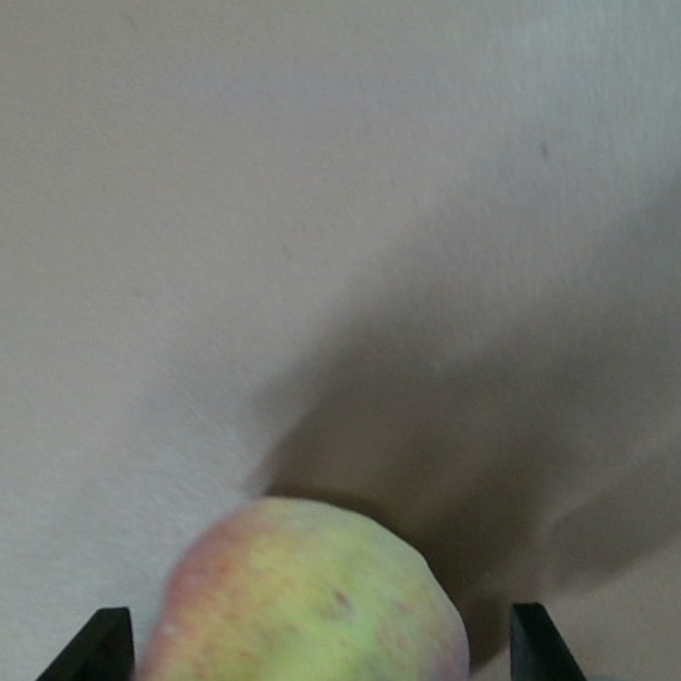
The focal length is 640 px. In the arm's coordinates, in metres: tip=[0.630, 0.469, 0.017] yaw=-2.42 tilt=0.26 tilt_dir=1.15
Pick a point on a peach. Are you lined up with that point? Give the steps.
Peach: pixel (307, 650)
Where the gripper would land: (322, 617)
Error right in the picture ≈ 0.007 m (as if seen from straight overhead; perspective puts the point's pixel left of the landing spot)
Error up in the picture ≈ 0.016 m (as if seen from straight overhead; perspective puts the point's pixel below the landing spot)
Picture right, in the arm's axes = (cos(yaw), sin(yaw)) = (cos(-2.42), sin(-2.42)) = (-0.751, -0.661)
Picture up, in the arm's axes = (-sin(yaw), cos(yaw)) = (0.661, -0.751)
Move = error right * picture right + error up * picture up = 0.007 * (-0.751, -0.661) + 0.016 * (0.661, -0.751) = (0.005, -0.017) m
Goal = tip + move = (0.630, 0.469) + (0.005, -0.017) = (0.635, 0.452) m
Distance to move = sqrt(0.005^2 + (-0.017)^2) = 0.018 m
Lined up (within 0.02 m)? 0.018 < 0.02, so yes
